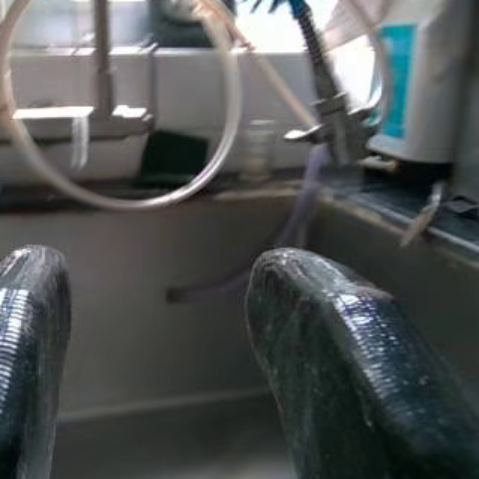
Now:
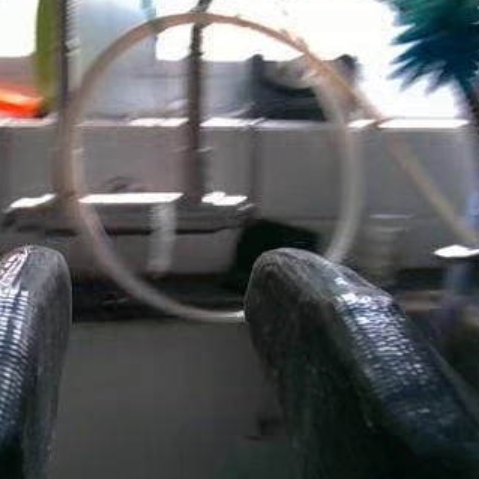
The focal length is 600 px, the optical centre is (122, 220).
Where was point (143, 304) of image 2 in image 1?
[69, 199]
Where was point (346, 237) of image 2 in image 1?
[231, 143]
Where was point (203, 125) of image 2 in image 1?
[110, 53]
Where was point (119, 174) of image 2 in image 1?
[42, 95]
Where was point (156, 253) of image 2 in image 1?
[77, 156]
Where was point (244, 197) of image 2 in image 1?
[144, 109]
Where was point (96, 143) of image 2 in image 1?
[23, 69]
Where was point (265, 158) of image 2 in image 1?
[161, 78]
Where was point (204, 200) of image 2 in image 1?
[114, 113]
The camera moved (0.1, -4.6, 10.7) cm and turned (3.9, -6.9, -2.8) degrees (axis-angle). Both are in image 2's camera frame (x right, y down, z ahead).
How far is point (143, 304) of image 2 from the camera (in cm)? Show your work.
Match in image 1: (69, 199)
Lens distortion: small
Without the rotation = (69, 199) rotated by (-3.9, 6.9, 2.8) degrees = (141, 239)
Parallax in y = 239 - 304 = -65 px
Pixels from centre = 239 - 220 = 19 px
Depth = (focal length * move down - pixels from centre * move ahead) / parallax = (600 * (-4.6) - 19 * 10.7) / (-65) = (-2760 - 203.3) / (-65) = -2963.3 / (-65) = 45.6 cm
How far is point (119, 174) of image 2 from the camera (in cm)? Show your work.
Match in image 1: (42, 95)
Lens distortion: small
Without the rotation = (42, 95) rotated by (-3.9, 6.9, 2.8) degrees = (120, 136)
Parallax in y = 136 - 174 = -38 px
Pixels from centre = 136 - 220 = -84 px
Depth = (focal length * move down - pixels from centre * move ahead) / parallax = (600 * (-4.6) - (-84) * 10.7) / (-38) = (-2760 - (-898.8)) / (-38) = -1861.2 / (-38) = 49.0 cm
